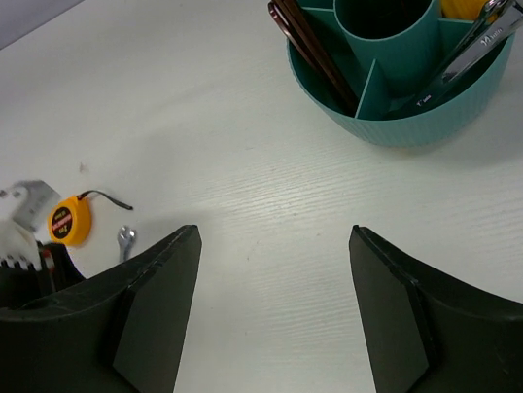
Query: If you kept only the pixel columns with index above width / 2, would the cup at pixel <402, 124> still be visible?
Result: Yes.
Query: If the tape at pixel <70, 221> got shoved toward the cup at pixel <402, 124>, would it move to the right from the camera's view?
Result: Yes.
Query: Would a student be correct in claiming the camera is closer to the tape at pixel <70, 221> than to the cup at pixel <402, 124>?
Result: No.
